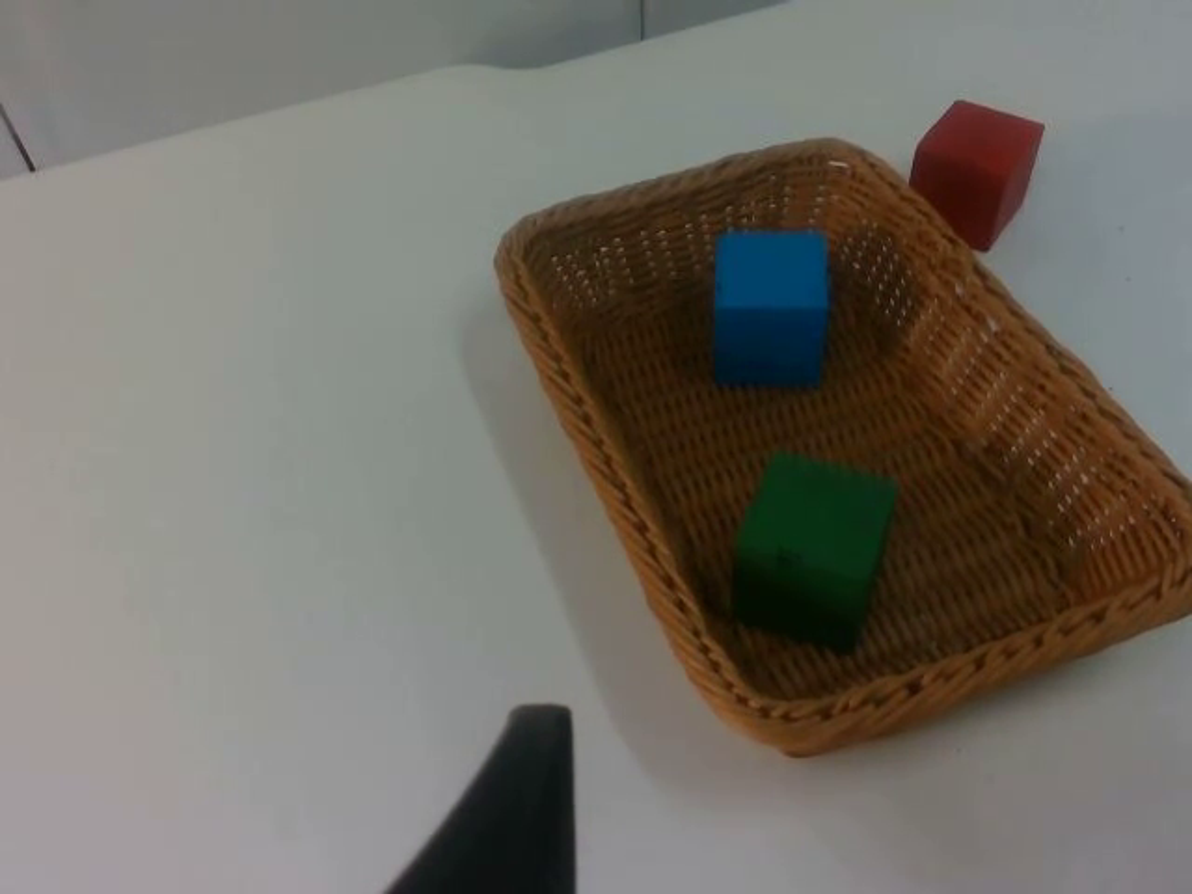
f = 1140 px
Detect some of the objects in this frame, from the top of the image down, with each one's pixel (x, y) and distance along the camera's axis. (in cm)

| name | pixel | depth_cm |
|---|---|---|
| red cube | [975, 164] | 56.7 |
| blue cube | [772, 289] | 49.6 |
| brown wicker basket | [1036, 528] | 46.8 |
| green cube | [812, 537] | 40.7 |

